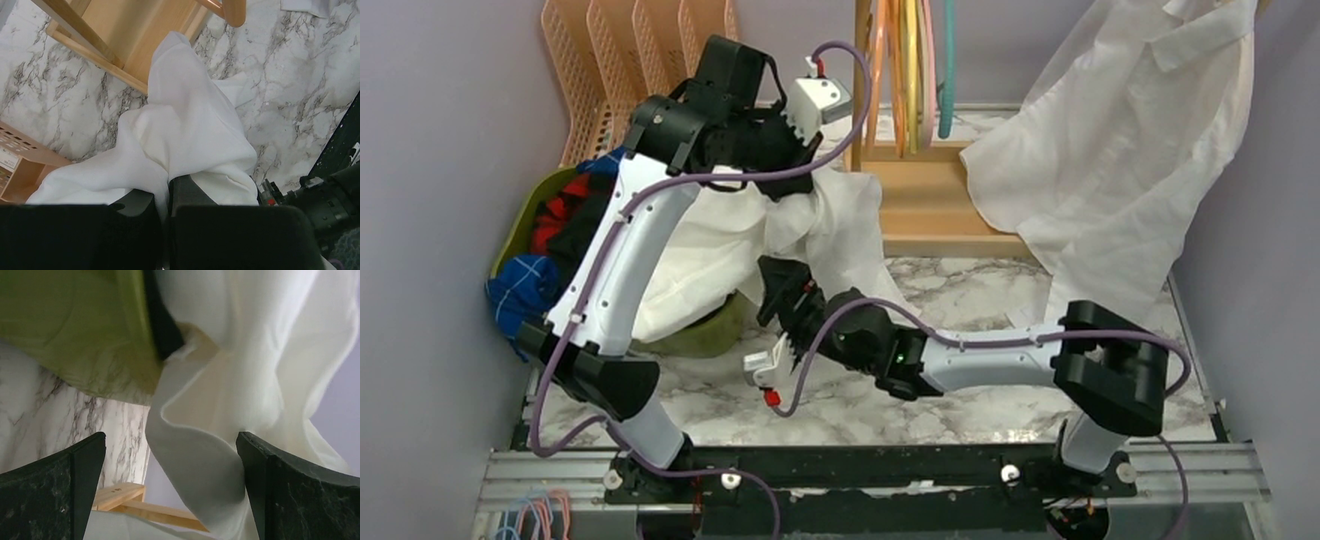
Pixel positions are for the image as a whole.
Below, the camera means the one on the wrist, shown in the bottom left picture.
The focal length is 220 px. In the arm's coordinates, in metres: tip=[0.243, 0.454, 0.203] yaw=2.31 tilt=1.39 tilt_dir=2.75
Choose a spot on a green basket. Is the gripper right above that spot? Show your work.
Green basket: at (73, 326)
Spot straight below the gripper: (170, 433)
Offset right in the image ~ 0.018 m, after correcting for the viewing angle (in raw pixels, the point is left of the landing spot)
Offset up in the image ~ 0.065 m
Image right, in the arm's axes = (cos(yaw), sin(yaw)) = (cos(2.31), sin(2.31)) = (-0.674, 0.739)
Image up, in the arm's axes = (-sin(yaw), cos(yaw)) = (-0.739, -0.674)
Move = offset right * image right + offset up * image up = 0.018 * (-0.674, 0.739) + 0.065 * (-0.739, -0.674) = (-0.060, -0.031) m
New position = tip + move = (0.243, 0.454) + (-0.060, -0.031) = (0.183, 0.423) m
Length of the move = sqrt((-0.060)**2 + (-0.031)**2) = 0.068 m
Lined up (within 0.02 m)? 0.068 >= 0.02, so no
